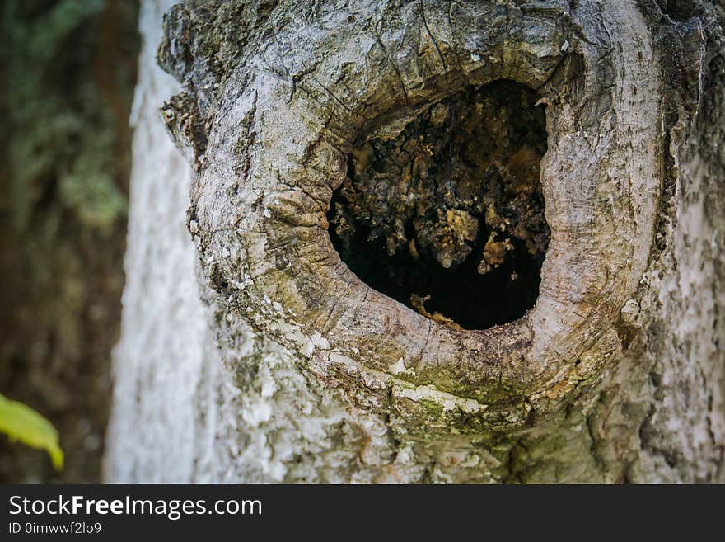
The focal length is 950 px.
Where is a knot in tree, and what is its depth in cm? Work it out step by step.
Location: (451, 209)
Edge pixels: (409, 306), (506, 81)
Apparent size = sqrt((506 - 409)^2 + (306 - 81)^2) = 245 px
Real size: about 10.0 cm
Depth = focal length * real size / apparent size = 950 * 10.0 / 245 = 38.8 cm
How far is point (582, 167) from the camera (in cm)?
34.7
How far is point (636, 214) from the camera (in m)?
0.350
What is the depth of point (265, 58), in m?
0.356
